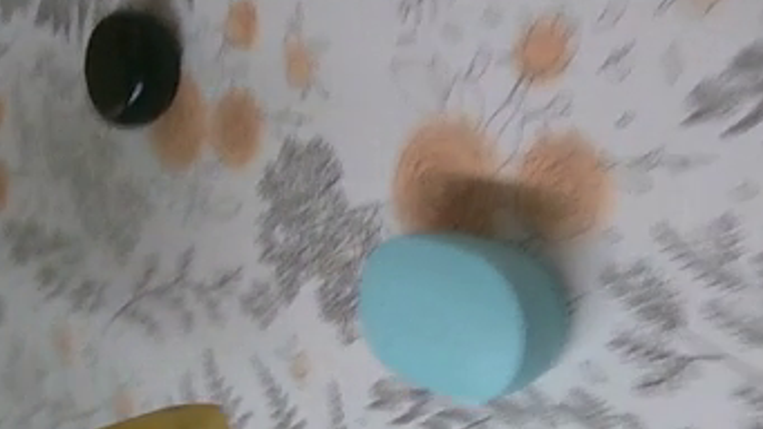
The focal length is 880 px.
Give the depth of the black case at [133, 65] relative to the camera. Reply in plain English.
Answer:
Measured from the camera, the black case at [133, 65] is 0.342 meters away.
I'd like the real length of the teal case at [462, 313], please. Reply in plain English.
Answer:
In the real world, the longest dimension of the teal case at [462, 313] is about 0.061 meters.
Not the length, the width: how wide is the teal case at [462, 313]? Reply in plain English.
Answer:
The teal case at [462, 313] is approximately 0.042 meters in width.
Report the depth value at the teal case at [462, 313]. Reply in plain English.
Answer:
The teal case at [462, 313] appears at a camera distance of 0.226 meters.
